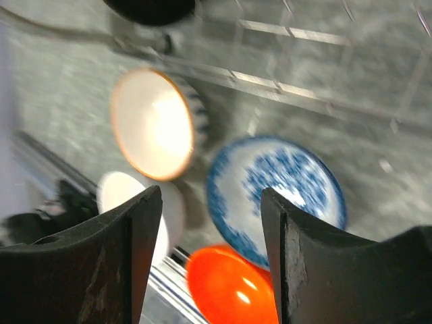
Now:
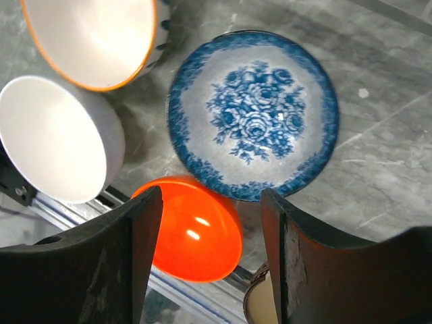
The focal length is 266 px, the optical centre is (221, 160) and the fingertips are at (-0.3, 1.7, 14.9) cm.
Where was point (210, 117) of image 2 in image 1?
[245, 193]
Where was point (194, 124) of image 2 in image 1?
[230, 200]
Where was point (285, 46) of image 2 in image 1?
[288, 144]
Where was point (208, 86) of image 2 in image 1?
[240, 169]
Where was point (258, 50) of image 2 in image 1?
[273, 143]
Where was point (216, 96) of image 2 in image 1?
[248, 176]
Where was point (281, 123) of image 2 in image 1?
[308, 198]
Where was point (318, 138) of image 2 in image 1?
[337, 216]
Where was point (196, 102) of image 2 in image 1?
[231, 182]
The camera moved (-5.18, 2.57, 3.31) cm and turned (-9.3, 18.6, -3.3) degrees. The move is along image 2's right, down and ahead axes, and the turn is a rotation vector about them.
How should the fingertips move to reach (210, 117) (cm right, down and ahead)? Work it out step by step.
In image 1: (245, 193)
Lens distortion: small
With the camera's turn undone = (245, 193) rotated by (9.3, -18.6, 3.3) degrees = (157, 148)
Disparity in x = 157 - 210 = -53 px
Pixels from centre = 157 - 221 = -64 px
Depth = (focal length * move right - pixels from centre * move ahead) / disparity = (266 * (-5.18) - (-64) * 3.31) / (-53) = (-1377.88 - (-211.84)) / (-53) = -1166.04 / (-53) = 22.0 cm
Right of the camera = (x - centre x) * depth / focal length = (210 - 221) * 22.0 / 266 = -0.9 cm
Down from the camera = (y - centre y) * depth / focal length = (117 - 160) * 22.0 / 266 = -3.6 cm
Offset = (right, down, depth) - fingertips = (-0.9, -3.6, 22.0) - (-0.3, 1.7, 14.9) = (-0.6, -5.3, 7.1) cm
Would closing now pinch that exact spot? no
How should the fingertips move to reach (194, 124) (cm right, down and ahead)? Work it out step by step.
In image 1: (230, 200)
Lens distortion: small
With the camera's turn undone = (230, 200) rotated by (9.3, -18.6, 3.3) degrees = (140, 155)
Disparity in x = 140 - 194 = -54 px
Pixels from centre = 140 - 221 = -81 px
Depth = (focal length * move right - pixels from centre * move ahead) / disparity = (266 * (-5.18) - (-81) * 3.31) / (-54) = (-1377.88 - (-268.11)) / (-54) = -1109.77 / (-54) = 20.6 cm
Right of the camera = (x - centre x) * depth / focal length = (194 - 221) * 20.6 / 266 = -2.1 cm
Down from the camera = (y - centre y) * depth / focal length = (124 - 160) * 20.6 / 266 = -2.8 cm
Offset = (right, down, depth) - fingertips = (-2.1, -2.8, 20.6) - (-0.3, 1.7, 14.9) = (-1.8, -4.5, 5.7) cm
Would closing now pinch that exact spot? no
